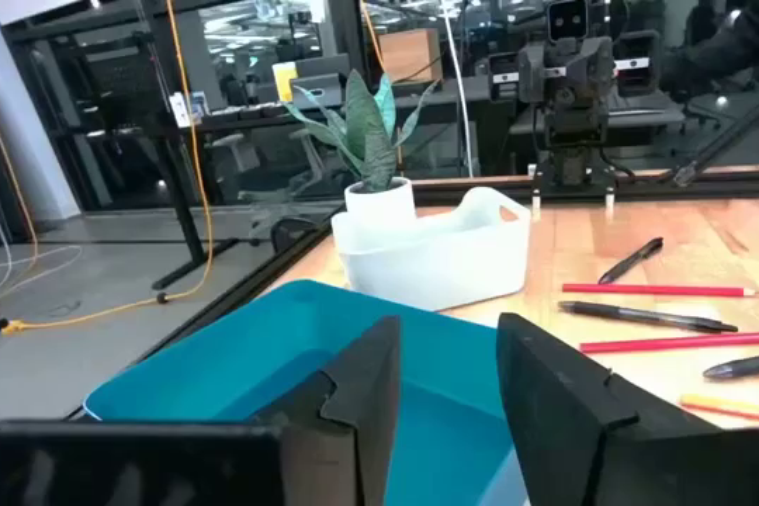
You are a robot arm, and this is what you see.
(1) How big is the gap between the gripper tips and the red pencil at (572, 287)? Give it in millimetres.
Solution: Something like 387 millimetres.
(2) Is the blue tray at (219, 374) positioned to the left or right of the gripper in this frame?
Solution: Hmm, left.
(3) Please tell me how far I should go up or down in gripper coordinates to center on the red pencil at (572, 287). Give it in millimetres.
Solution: Shift 132 millimetres down.
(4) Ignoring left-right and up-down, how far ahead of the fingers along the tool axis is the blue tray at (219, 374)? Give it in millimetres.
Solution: Close to 213 millimetres.
